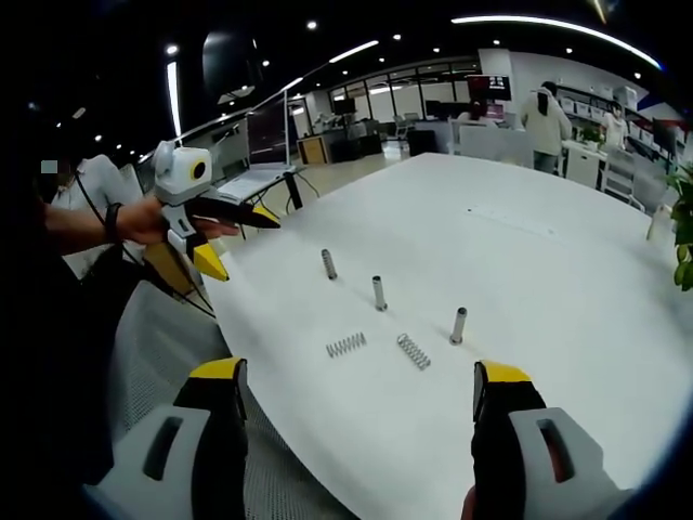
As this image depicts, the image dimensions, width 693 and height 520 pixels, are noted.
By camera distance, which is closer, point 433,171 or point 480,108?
point 433,171

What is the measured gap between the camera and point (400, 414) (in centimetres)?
20.2

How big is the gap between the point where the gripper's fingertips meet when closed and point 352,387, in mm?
139

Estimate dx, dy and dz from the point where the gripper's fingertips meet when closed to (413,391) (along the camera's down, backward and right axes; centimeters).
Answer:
(7.8, -9.4, 5.9)

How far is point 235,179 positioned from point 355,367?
0.799 metres

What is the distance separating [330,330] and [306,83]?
6.973m

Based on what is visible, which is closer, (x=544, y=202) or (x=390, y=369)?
(x=390, y=369)

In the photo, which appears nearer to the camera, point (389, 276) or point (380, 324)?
point (380, 324)

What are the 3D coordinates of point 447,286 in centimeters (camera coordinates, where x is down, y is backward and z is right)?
(3.4, -33.5, 14.3)

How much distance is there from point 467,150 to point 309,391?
1.320 metres

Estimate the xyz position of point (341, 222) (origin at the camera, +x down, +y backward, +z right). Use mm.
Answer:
(-108, -582, -36)

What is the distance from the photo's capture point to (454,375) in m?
0.223

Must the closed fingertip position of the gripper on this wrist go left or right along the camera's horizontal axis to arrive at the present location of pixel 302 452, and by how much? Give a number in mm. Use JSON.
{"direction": "left", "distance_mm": 61}

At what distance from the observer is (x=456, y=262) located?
0.374m

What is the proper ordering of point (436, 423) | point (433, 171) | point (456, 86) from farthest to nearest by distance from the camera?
point (456, 86) > point (433, 171) > point (436, 423)

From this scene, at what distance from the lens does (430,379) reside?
226 millimetres

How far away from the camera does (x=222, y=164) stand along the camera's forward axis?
194.75 inches

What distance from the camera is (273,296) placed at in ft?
1.314

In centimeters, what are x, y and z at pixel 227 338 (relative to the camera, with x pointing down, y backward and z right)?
(12.5, -33.2, -21.7)

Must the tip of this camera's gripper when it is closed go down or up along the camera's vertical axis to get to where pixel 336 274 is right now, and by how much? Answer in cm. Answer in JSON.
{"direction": "up", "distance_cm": 4.4}

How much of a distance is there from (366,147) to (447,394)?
18.261ft

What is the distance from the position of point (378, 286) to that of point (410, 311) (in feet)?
0.206

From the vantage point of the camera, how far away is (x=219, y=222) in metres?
0.284

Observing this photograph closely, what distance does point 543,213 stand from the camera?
0.441 m

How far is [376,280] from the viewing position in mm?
300

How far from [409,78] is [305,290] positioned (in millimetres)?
6551

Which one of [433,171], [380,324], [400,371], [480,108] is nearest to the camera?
[400,371]
